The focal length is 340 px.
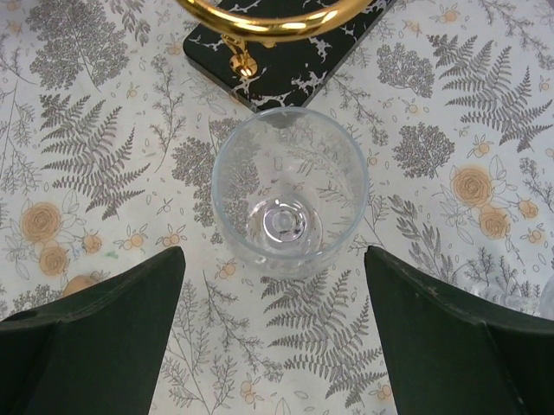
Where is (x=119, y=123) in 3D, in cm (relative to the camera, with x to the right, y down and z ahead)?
(-16.4, -9.1, 35.0)

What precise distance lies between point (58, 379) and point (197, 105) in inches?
12.76

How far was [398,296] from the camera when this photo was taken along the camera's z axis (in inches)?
4.28

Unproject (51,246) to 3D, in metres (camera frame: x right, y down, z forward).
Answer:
(-0.219, 0.035, 0.327)

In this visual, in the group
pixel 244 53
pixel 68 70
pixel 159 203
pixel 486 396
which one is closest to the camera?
pixel 486 396

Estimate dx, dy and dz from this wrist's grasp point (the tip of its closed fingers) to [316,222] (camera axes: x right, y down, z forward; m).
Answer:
(0.039, -0.008, 0.178)

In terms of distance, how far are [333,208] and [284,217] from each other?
0.158 feet

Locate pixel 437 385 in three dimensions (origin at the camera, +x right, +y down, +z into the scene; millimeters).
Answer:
(39, 43, 83)

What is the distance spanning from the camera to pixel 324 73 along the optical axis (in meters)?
0.338

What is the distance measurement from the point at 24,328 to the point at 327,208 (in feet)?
0.938

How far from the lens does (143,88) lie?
0.358 m

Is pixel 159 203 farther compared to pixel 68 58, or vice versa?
pixel 68 58

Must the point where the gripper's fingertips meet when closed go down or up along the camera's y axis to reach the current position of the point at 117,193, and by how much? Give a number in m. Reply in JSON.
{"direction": "up", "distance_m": 0.037}

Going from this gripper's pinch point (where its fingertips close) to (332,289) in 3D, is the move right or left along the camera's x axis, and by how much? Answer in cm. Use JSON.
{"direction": "right", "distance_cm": 5.3}

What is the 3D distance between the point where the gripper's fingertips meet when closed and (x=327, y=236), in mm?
183

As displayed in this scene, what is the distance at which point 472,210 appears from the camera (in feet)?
1.085

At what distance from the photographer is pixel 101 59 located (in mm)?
365

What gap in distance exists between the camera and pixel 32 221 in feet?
1.089

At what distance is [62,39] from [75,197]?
18.2 centimetres

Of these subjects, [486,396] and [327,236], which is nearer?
[486,396]

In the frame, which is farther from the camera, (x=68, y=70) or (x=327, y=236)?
(x=68, y=70)

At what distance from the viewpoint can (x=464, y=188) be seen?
1.098ft

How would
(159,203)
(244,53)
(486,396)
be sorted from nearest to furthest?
(486,396)
(244,53)
(159,203)

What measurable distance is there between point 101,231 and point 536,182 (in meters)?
0.432

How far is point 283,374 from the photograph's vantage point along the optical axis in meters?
0.304

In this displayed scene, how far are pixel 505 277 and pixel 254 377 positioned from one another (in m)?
0.252

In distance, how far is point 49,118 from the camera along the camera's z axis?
352mm
